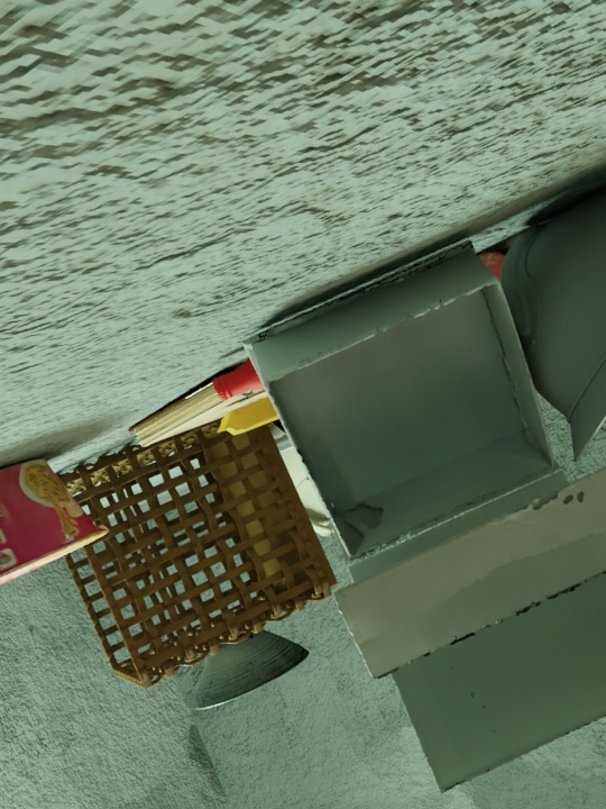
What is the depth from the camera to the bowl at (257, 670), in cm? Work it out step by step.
Edge pixels: (192, 706), (306, 648)
Real size across the view ≈ 13.9 cm
Size in the image = √((306 - 192)² + (706 - 648)²) = 128 px
Focal length ≈ 1030 px
Distance from the camera = focal length × real size / size in the image = 1030 × 13.9 / 128 = 111.9 cm
